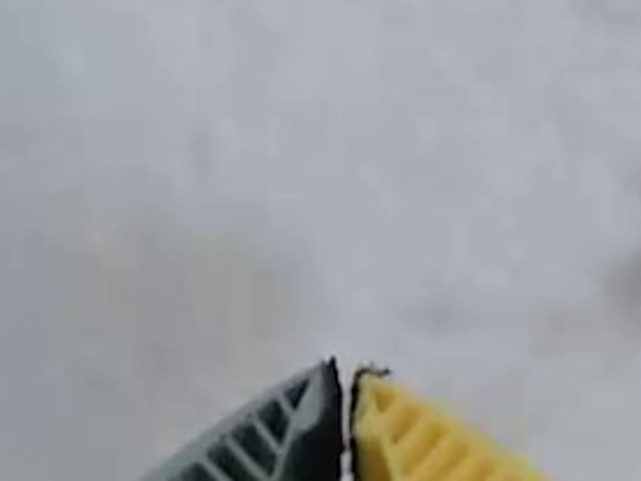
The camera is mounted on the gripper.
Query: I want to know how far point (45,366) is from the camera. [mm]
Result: 188 millimetres from the camera.
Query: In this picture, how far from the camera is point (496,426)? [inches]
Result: Roughly 6.8 inches from the viewpoint.
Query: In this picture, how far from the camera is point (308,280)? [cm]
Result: It's roughly 18.2 centimetres from the lens.
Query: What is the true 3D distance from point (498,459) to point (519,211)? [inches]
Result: It's about 2.7 inches.
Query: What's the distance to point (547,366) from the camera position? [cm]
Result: It's 17.2 centimetres away.
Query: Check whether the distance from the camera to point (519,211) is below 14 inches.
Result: yep
